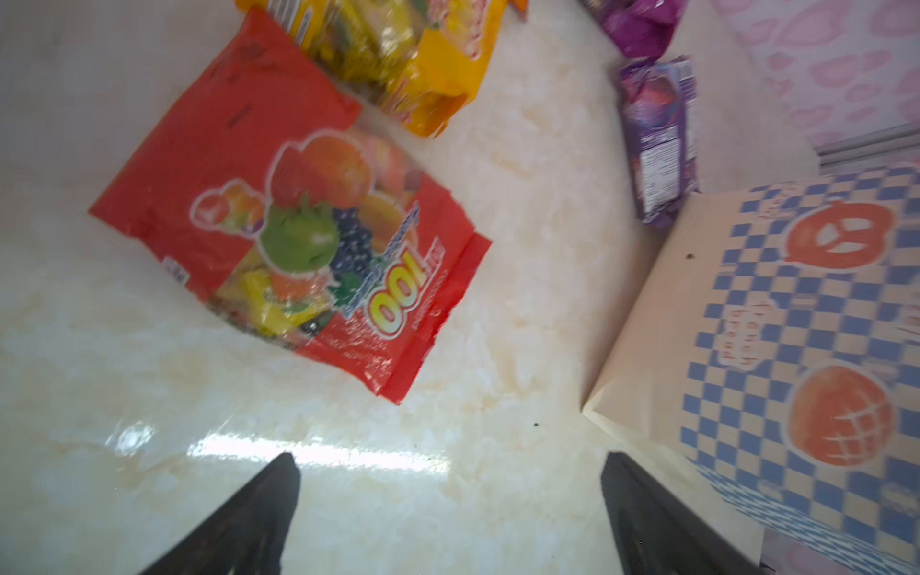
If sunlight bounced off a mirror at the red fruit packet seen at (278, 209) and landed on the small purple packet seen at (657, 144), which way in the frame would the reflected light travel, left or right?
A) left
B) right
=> B
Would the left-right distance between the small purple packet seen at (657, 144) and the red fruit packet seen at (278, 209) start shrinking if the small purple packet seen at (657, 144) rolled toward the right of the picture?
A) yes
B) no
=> B
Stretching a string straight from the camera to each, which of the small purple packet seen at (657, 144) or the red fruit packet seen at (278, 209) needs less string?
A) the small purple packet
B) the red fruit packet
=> B
